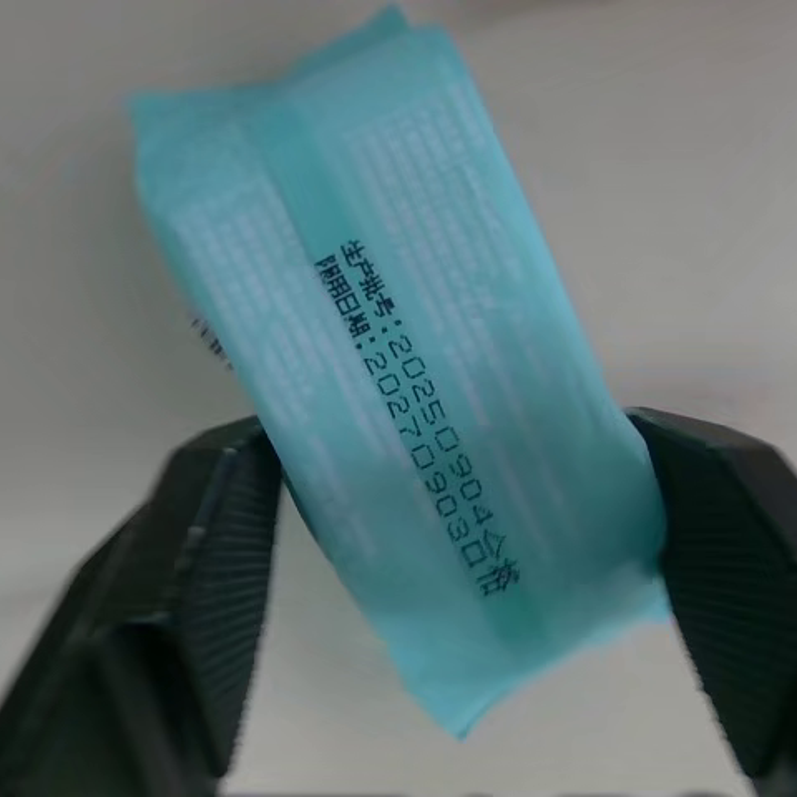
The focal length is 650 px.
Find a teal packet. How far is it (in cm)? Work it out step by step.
Position in the image: (337, 208)
Edge pixels: (277, 82), (552, 661)
Apparent size = √((552 − 277)² + (661 − 82)²) = 641 px
Real size ≈ 8.3 cm
Distance = focal length × real size / apparent size = 650 × 8.3 / 641 = 8.4 cm
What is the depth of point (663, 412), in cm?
9.4
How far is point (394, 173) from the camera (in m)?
0.08
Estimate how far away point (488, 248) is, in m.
0.08
